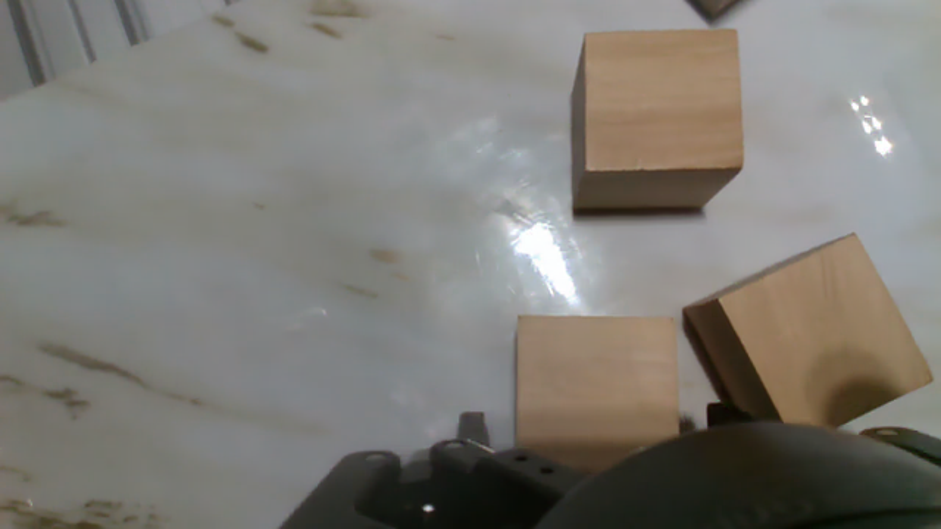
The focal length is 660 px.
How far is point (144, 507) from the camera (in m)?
0.257
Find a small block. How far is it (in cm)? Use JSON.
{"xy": [657, 147], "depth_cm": 21.6}
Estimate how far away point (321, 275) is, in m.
0.266
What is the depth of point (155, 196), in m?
0.274
